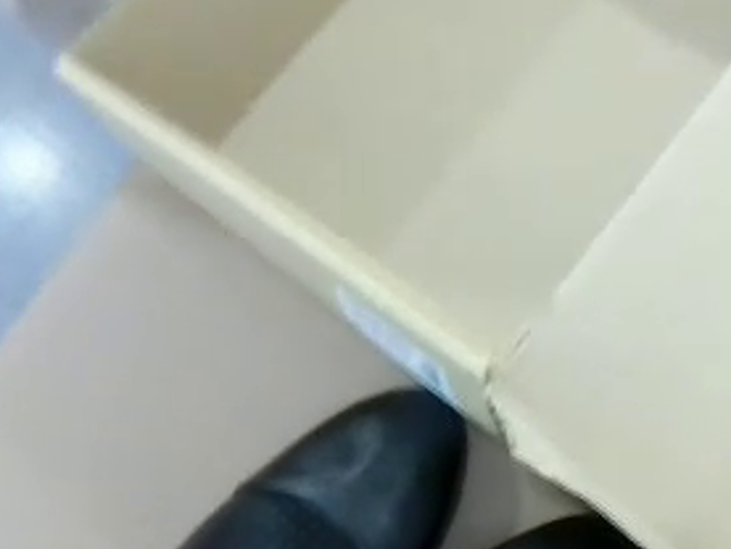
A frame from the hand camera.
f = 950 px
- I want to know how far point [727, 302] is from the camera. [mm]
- 297 mm
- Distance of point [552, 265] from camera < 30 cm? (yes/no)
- no
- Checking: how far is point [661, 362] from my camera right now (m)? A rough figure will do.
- 0.29 m
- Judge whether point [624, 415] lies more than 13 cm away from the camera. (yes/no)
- yes
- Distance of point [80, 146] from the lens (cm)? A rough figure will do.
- 157 cm
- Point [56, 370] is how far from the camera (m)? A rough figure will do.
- 0.45 m
